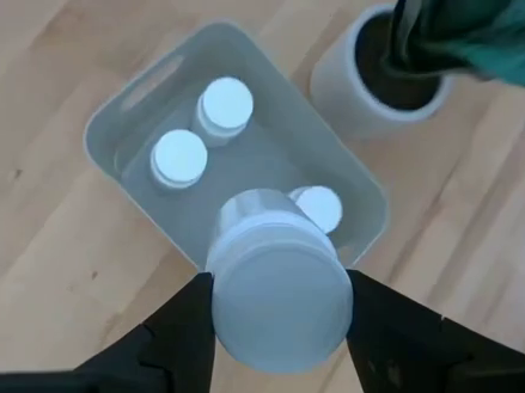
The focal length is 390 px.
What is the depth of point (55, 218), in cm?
31.0
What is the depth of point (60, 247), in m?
0.31
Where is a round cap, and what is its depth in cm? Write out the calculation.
Position in the image: (226, 99)
Endpoints: (227, 77), (227, 128)
Size in pixels = 128 − 77 = 51 px
True size ≈ 3.6 cm
Depth = focal length × true size ÷ size in pixels = 390 × 3.6 ÷ 51 = 27.5 cm
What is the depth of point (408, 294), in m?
0.38
